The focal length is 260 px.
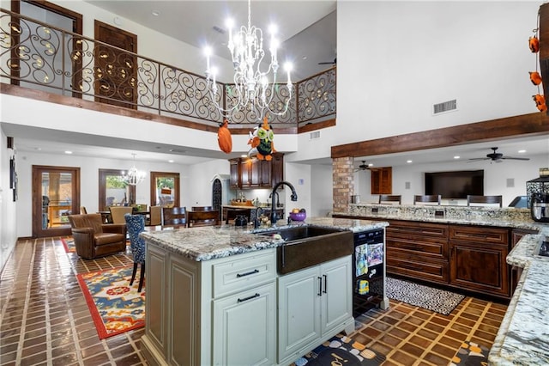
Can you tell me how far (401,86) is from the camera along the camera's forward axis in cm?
431

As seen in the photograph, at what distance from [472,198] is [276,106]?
167 inches

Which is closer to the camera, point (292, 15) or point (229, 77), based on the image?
point (292, 15)

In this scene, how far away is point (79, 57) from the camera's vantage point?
4.88 m

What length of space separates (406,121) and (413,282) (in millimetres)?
2500

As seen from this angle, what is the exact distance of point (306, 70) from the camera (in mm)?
8062

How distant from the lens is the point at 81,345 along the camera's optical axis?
230 centimetres

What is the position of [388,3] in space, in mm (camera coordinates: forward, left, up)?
(4469, -1942, 3056)

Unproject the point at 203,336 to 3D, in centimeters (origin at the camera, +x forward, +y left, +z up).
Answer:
(154, 42, -90)

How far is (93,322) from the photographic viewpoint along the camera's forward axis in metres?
2.70

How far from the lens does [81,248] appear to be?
17.1 ft

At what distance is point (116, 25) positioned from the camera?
5652mm

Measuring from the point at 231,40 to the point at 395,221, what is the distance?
337 cm

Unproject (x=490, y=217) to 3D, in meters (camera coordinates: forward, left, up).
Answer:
(3.60, -2.97, -0.48)

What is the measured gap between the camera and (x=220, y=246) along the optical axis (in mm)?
1753

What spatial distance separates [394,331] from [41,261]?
6.25 m

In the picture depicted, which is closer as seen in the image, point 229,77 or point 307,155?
point 307,155

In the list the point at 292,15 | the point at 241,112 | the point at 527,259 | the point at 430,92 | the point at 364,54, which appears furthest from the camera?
the point at 241,112

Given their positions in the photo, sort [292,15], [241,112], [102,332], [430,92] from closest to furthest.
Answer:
[102,332] < [430,92] < [292,15] < [241,112]

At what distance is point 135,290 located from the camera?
11.6 ft

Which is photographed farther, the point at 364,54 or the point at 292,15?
the point at 292,15

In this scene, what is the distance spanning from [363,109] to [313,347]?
4.01m

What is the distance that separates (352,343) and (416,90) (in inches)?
147
